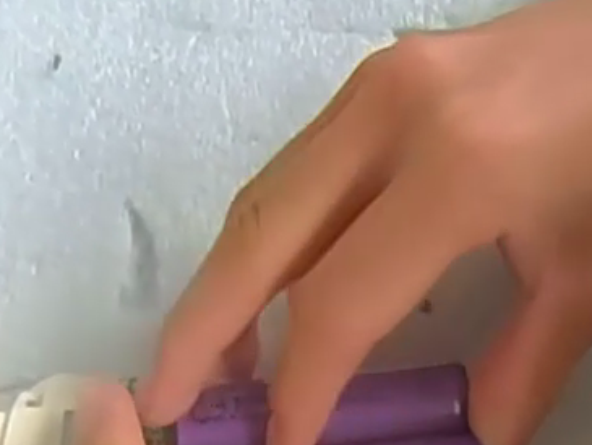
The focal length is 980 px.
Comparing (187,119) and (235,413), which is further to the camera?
(187,119)

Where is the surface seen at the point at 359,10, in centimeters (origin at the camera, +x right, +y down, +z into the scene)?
(2.0, -6.7, 31.2)

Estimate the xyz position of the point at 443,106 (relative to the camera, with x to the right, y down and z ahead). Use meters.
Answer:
(0.028, -0.022, 0.184)

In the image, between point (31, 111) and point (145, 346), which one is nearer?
point (145, 346)

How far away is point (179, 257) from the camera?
0.27m

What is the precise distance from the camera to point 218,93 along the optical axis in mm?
296

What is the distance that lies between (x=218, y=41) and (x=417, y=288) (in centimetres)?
14.8

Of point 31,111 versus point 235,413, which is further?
point 31,111

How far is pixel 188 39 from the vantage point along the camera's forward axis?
1.012 ft

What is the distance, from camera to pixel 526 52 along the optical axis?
0.650 feet

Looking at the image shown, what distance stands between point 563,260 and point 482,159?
0.119 feet

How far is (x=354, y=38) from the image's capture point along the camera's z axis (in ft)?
1.01

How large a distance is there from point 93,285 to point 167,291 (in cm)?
2.1

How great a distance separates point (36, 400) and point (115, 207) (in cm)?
7.3

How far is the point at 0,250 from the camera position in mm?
268

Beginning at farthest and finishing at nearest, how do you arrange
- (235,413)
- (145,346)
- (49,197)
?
(49,197), (145,346), (235,413)

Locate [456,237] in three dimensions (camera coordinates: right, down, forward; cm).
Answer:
(3.0, 0.3, 18.2)

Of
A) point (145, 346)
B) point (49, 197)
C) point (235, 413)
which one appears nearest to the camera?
point (235, 413)

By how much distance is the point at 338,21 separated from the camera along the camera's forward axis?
1.019 feet

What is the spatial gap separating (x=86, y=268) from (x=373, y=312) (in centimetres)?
10.8

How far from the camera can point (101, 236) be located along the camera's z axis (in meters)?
0.27

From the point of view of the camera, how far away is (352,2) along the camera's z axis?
12.34 inches

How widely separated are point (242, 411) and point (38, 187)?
0.10 m
